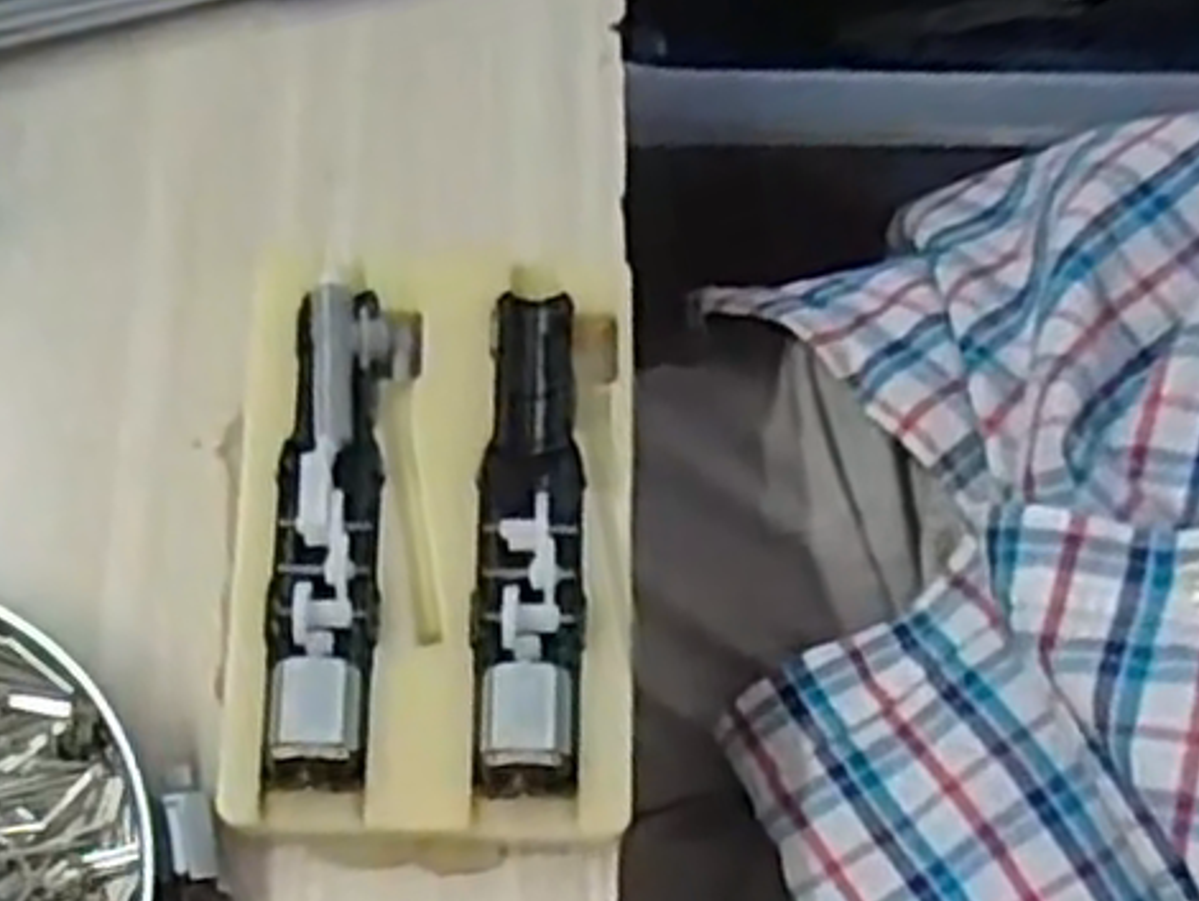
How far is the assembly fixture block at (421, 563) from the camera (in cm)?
38.4
